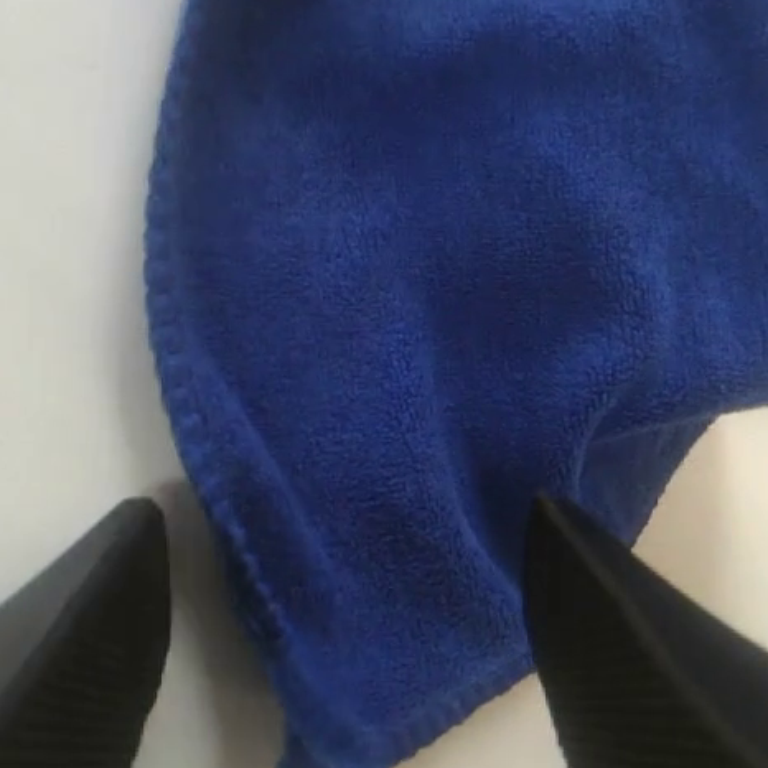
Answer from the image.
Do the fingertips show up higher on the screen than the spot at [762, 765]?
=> Yes.
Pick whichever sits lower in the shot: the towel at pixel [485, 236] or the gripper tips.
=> In the shot, the gripper tips appear lower than the towel at pixel [485, 236].
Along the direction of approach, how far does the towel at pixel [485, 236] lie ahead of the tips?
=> Looks like 49 mm.
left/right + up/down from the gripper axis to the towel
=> Move 27 mm right and 37 mm up.
